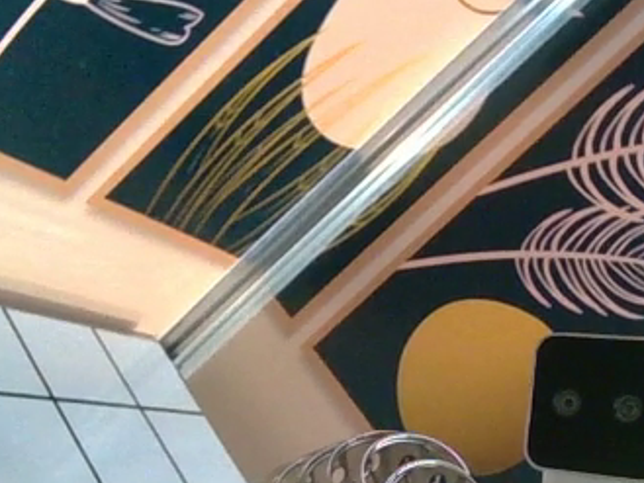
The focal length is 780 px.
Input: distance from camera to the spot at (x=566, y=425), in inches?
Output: 8.6 inches, roughly.
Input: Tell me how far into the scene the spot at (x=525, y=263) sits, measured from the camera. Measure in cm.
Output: Roughly 76.6 centimeters from the viewpoint.
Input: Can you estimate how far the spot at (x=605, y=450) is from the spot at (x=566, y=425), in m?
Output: They're about 0.014 meters apart.
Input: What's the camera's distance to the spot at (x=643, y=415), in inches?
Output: Around 8.2 inches.
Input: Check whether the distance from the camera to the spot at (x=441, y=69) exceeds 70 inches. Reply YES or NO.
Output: NO
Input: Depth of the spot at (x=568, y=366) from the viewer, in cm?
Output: The camera is 22.3 centimeters from the spot at (x=568, y=366).
